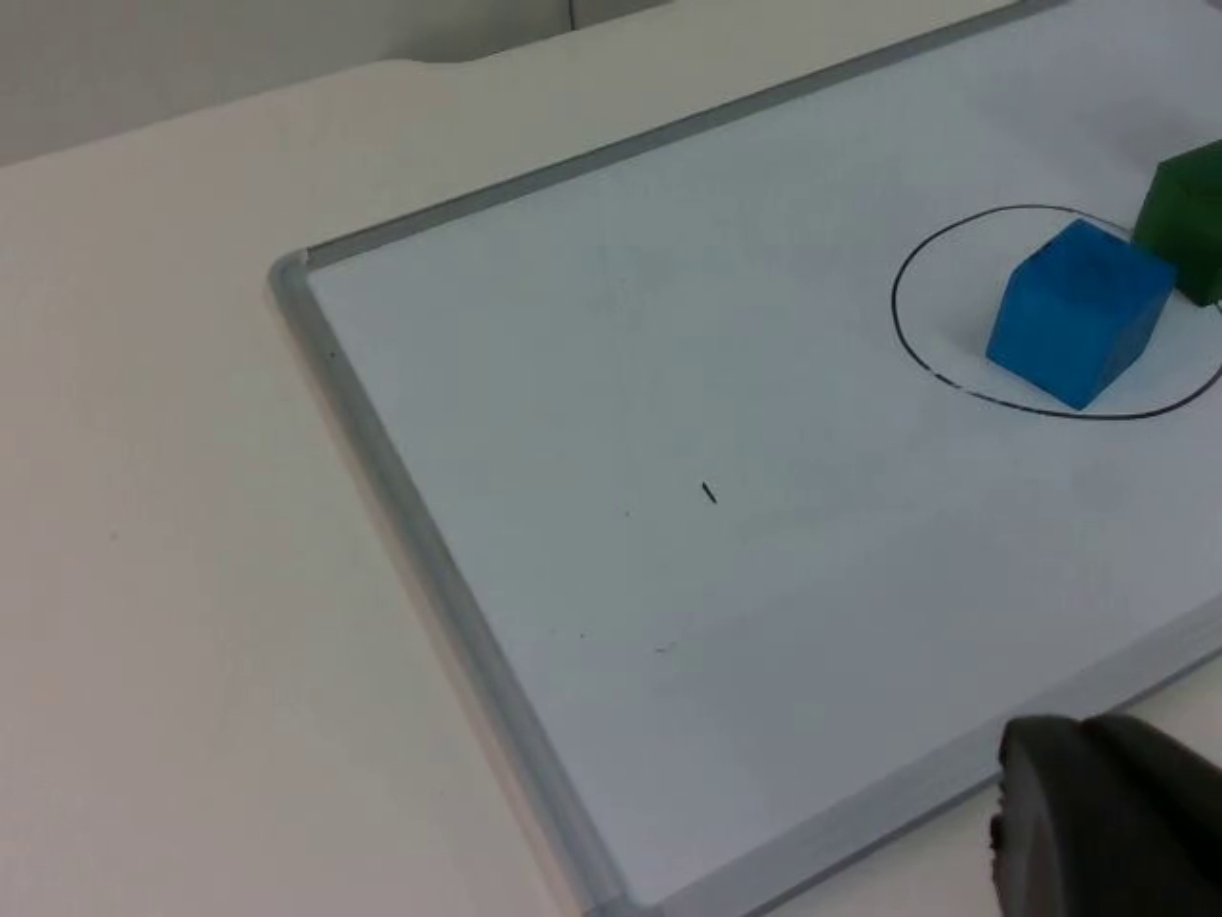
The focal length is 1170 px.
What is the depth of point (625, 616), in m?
0.452
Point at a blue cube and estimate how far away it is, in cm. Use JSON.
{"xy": [1079, 316], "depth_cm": 47.7}
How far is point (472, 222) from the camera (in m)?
0.612
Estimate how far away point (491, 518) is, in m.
0.485
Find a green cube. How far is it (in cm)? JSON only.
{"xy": [1188, 214], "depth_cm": 51.2}
